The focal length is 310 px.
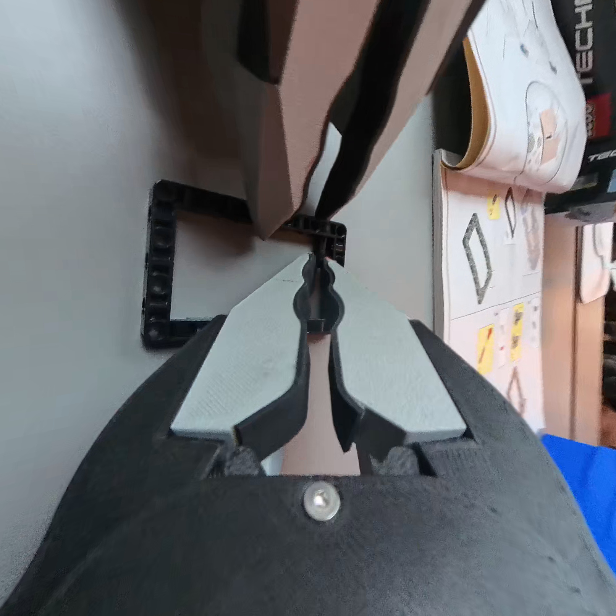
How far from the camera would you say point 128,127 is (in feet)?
0.340

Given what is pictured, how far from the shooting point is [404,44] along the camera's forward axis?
3.43 inches

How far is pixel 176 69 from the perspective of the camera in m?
0.109

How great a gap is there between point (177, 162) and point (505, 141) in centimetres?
19.4

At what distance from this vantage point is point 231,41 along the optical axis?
8.8 cm

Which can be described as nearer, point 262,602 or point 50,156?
point 262,602

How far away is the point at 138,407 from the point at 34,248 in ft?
0.210

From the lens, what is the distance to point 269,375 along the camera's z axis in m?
0.078

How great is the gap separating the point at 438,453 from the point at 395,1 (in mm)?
121

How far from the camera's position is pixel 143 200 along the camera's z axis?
0.357ft

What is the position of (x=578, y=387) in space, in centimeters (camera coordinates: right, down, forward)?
(41.6, 12.0, 46.4)

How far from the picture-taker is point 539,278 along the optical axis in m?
0.318

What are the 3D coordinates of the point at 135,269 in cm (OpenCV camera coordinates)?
(-6.0, -1.4, 11.0)

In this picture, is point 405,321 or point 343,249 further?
point 343,249

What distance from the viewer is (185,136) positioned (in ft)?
0.373

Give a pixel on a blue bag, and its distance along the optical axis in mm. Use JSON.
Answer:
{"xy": [607, 517], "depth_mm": 273}

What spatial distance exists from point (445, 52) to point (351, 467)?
0.202m

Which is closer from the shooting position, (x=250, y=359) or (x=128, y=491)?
(x=128, y=491)
